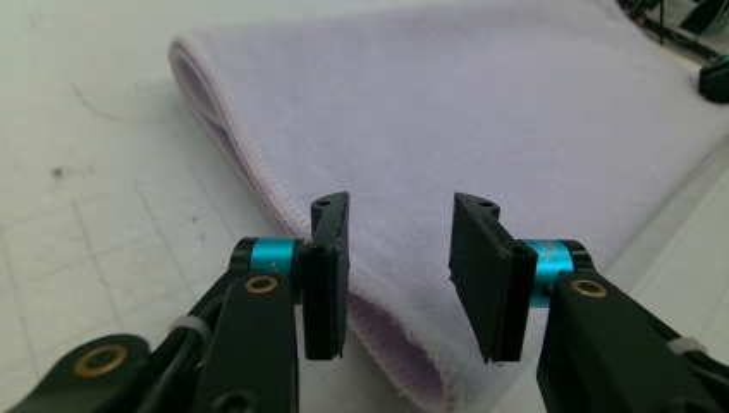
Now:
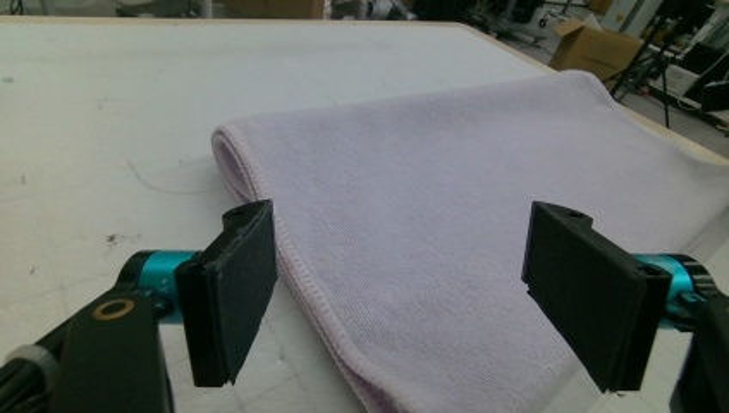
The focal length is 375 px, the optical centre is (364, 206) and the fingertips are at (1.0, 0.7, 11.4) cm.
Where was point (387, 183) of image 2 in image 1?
[376, 103]
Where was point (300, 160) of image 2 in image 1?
[274, 77]
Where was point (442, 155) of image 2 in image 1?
[437, 73]
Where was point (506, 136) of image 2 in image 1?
[505, 55]
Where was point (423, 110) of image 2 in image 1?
[414, 23]
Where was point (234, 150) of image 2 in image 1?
[196, 65]
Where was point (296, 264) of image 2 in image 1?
[274, 187]
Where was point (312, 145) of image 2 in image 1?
[287, 59]
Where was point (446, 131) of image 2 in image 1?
[439, 48]
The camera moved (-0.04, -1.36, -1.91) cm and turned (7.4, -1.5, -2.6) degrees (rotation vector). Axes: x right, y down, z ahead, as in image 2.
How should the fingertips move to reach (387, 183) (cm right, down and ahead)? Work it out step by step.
Same point in image 1: (376, 103)
Lens distortion: small
Without the rotation = (376, 103) rotated by (-7.4, 1.5, 2.6) degrees = (389, 154)
Parallax in y = 154 - 183 = -29 px
Pixels from centre = 154 - 206 = -52 px
Depth = (focal length * move down - pixels from centre * move ahead) / parallax = (375 * (-1.36) - (-52) * (-1.91)) / (-29) = (-510 - 99.32) / (-29) = -609.32 / (-29) = 21.0 cm
Right of the camera = (x - centre x) * depth / focal length = (387 - 364) * 21.0 / 375 = 1.3 cm
Down from the camera = (y - centre y) * depth / focal length = (183 - 206) * 21.0 / 375 = -1.3 cm
From the fingertips = (right, down, depth) - fingertips = (1.3, -1.3, 21.0) - (1.0, 0.7, 11.4) = (0.3, -2.0, 9.6) cm
Would the fingertips close on that exact spot? no
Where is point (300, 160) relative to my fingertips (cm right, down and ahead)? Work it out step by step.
Same point in image 1: (274, 77)
Lens distortion: small
Without the rotation = (274, 77) rotated by (-7.4, 1.5, 2.6) degrees = (292, 126)
Parallax in y = 126 - 160 = -34 px
Pixels from centre = 126 - 206 = -80 px
Depth = (focal length * move down - pixels from centre * move ahead) / parallax = (375 * (-1.36) - (-80) * (-1.91)) / (-34) = (-510 - 152.8) / (-34) = -662.8 / (-34) = 19.5 cm
Right of the camera = (x - centre x) * depth / focal length = (300 - 364) * 19.5 / 375 = -3.3 cm
Down from the camera = (y - centre y) * depth / focal length = (160 - 206) * 19.5 / 375 = -2.4 cm
From the fingertips = (right, down, depth) - fingertips = (-3.3, -2.4, 19.5) - (1.0, 0.7, 11.4) = (-4.3, -3.1, 8.1) cm
Would the fingertips close on that exact spot? no
